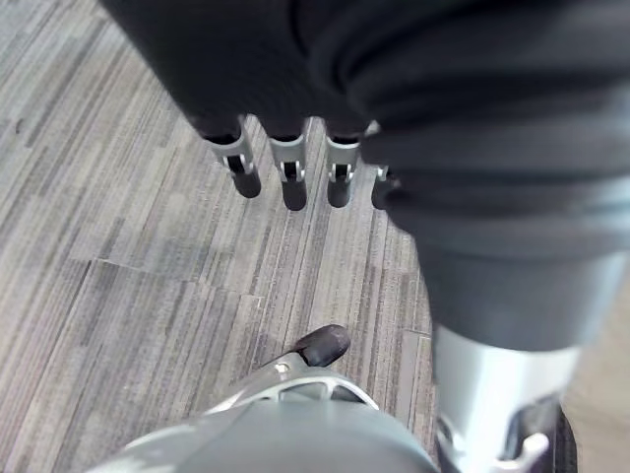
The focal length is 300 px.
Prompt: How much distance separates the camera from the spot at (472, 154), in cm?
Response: approximately 4.3 cm

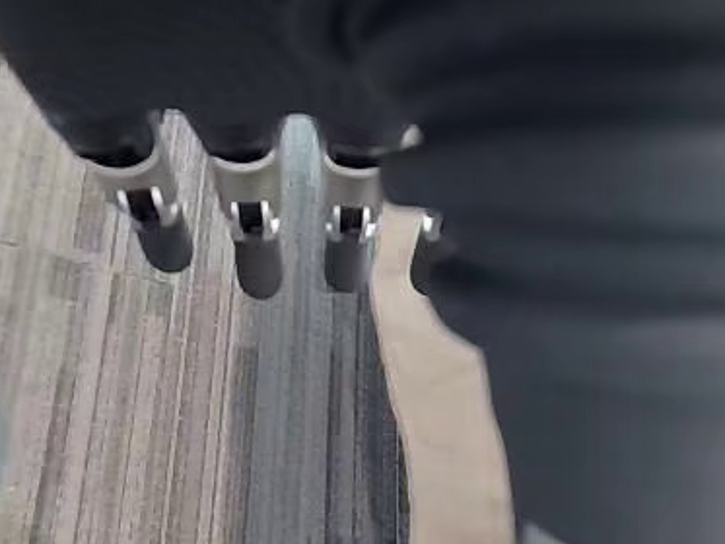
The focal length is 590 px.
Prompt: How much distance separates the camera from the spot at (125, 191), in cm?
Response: approximately 13.3 cm

